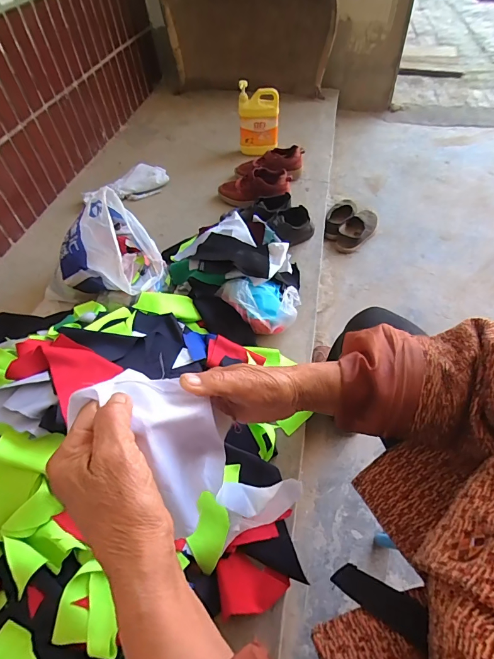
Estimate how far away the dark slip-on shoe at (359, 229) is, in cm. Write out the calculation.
Edge pixels: (335, 247), (376, 214)
Actual size across the line of sight ≈ 17.9 cm
Apparent size = √((376 - 335)² + (247 - 214)²) = 53 px
Focal length ≈ 360 px
Distance = focal length · actual size / apparent size = 360 · 17.9 / 53 = 121.6 cm
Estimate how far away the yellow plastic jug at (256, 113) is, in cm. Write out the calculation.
Edge pixels: (246, 80), (246, 155)
Actual size across the line of sight ≈ 27.7 cm
Apparent size = 155 - 80 = 75 px
Distance = focal length · actual size / apparent size = 360 · 27.7 / 75 = 133.0 cm
